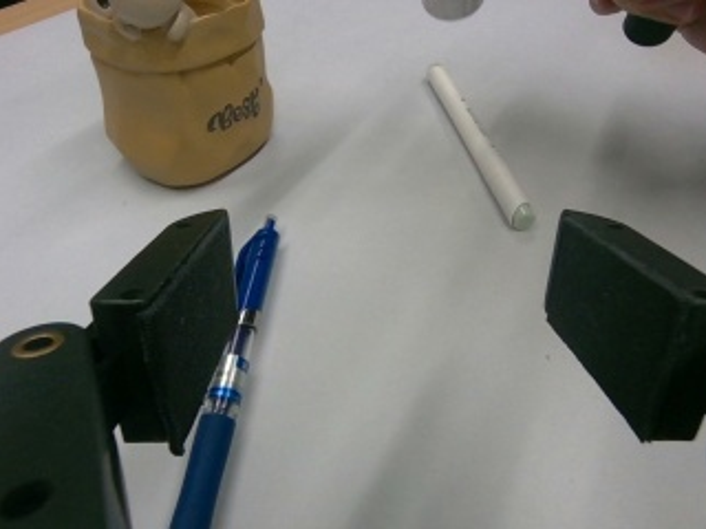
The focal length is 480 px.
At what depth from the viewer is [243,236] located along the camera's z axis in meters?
0.222

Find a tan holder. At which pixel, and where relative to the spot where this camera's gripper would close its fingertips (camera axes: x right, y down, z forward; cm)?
[184, 100], offset (-8.5, -7.4, 9.8)

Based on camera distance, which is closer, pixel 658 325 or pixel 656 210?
pixel 658 325

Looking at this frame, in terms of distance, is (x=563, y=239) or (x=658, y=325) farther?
(x=563, y=239)

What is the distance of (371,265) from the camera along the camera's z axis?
0.212 metres

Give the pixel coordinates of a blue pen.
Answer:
(228, 373)

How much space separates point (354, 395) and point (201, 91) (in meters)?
0.145

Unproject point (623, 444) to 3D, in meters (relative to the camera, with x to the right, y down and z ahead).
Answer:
(0.092, 0.061, 0.161)

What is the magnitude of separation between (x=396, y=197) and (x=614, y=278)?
6.32 inches

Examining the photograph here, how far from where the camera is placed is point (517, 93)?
311 mm

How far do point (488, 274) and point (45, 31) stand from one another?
36.6 centimetres

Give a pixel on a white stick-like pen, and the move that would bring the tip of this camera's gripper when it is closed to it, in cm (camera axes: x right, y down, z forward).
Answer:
(477,142), offset (5.6, -6.8, 14.6)

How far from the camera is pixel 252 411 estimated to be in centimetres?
16.7

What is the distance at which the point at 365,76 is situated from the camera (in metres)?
0.321

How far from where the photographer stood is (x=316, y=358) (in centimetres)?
18.1

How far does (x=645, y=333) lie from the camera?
0.081 meters

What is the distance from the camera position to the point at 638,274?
0.082 metres

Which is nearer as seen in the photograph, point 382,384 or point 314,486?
point 314,486

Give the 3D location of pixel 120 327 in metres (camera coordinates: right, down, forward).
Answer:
(-0.035, 0.009, 0.073)

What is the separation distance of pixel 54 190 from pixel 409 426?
0.207 metres
